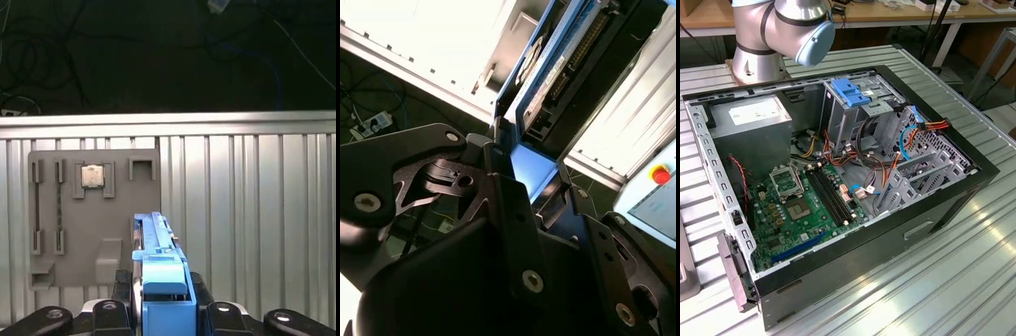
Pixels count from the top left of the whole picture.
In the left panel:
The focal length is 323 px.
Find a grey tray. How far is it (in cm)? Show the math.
Pixel: (114, 218)
Edge pixels: (94, 150), (95, 286)
Apparent size = √((95 - 94)² + (286 - 150)²) = 136 px
Actual size ≈ 21.7 cm
Distance from the camera = focal length × actual size / apparent size = 323 × 21.7 / 136 = 51.5 cm
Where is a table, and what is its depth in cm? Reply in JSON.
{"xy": [277, 210], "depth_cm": 52.2}
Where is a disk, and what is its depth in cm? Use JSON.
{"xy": [156, 242], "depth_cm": 17.4}
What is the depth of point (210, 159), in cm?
52.1
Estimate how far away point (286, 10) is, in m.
1.35
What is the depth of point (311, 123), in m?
0.52
